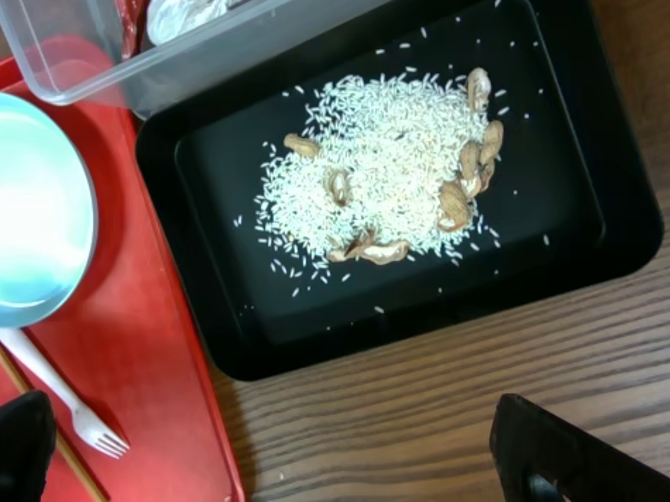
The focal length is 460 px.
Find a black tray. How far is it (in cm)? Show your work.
Pixel: (581, 205)
Edge pixels: (172, 249), (619, 100)
Apparent size = sqrt((619 - 172)**2 + (249 - 100)**2) = 471 px
Real size ~ 27.1 cm
Distance from the camera = focal length * real size / apparent size = 460 * 27.1 / 471 = 26.5 cm
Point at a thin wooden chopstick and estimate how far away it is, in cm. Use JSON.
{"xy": [17, 380], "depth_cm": 38.7}
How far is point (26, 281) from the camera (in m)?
0.37
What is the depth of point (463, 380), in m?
0.31
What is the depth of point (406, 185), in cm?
29.3
